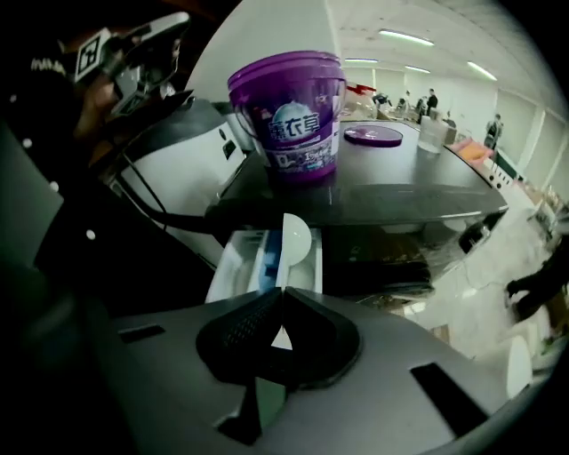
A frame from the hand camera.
the open drawer at x=234, y=267 depth (from camera): 8.5 inches
point x=351, y=251 distance to camera: 6.8 inches
point x=379, y=227 camera range: 5.4 inches
depth to point x=370, y=145: 10.3 inches
dist the open drawer at x=234, y=267 to point x=302, y=182: 7.2 inches
Euclidean point x=351, y=251–point x=370, y=145: 10.4 inches
range to point x=302, y=182: 8.3 inches
